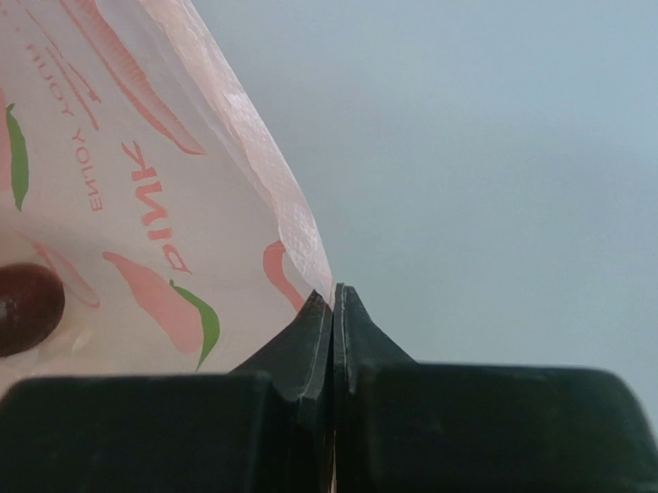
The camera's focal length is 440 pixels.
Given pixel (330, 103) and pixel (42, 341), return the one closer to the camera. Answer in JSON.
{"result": "pixel (42, 341)"}
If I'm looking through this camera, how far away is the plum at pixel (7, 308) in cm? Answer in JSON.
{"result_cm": 26.3}
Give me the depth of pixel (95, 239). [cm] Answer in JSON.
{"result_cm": 26.7}
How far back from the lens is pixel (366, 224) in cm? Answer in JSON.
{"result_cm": 39.7}
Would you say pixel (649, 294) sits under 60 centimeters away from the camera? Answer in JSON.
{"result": true}
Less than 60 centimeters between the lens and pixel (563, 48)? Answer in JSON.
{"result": true}
